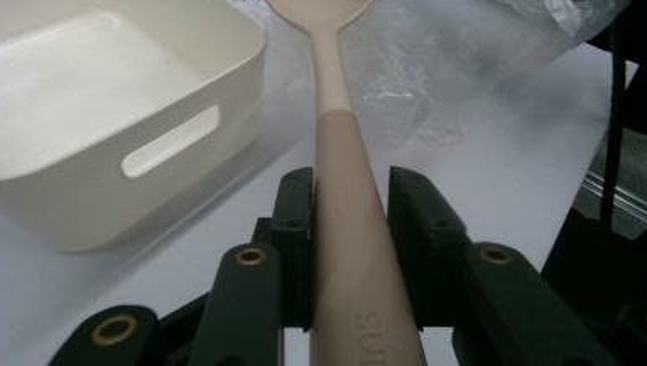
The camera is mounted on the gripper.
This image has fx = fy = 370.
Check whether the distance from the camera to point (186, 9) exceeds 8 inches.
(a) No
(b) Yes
(b)

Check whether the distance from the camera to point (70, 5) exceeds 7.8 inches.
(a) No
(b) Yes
(b)

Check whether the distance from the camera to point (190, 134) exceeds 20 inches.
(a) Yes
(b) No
(b)

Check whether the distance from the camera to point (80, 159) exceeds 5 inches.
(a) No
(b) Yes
(b)

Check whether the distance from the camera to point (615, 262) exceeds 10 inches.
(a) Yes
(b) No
(a)

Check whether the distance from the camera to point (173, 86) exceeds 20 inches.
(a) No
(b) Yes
(a)

